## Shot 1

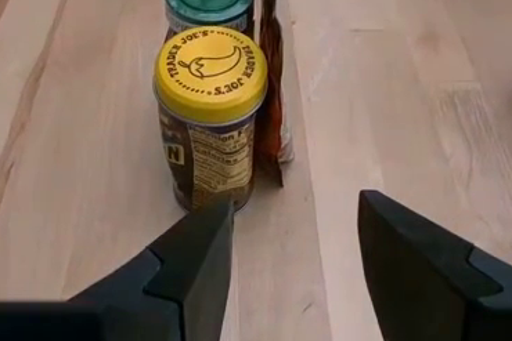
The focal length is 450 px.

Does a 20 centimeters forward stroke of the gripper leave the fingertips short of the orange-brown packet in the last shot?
No

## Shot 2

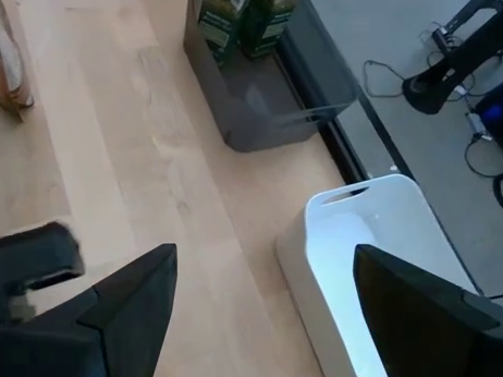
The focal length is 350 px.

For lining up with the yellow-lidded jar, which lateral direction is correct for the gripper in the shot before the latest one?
Left

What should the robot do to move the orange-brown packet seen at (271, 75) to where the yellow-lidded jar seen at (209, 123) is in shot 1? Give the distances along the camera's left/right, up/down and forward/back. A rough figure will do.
3 centimeters to the left, 2 centimeters down, 1 centimeter back

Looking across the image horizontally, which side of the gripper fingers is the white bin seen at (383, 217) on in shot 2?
Right

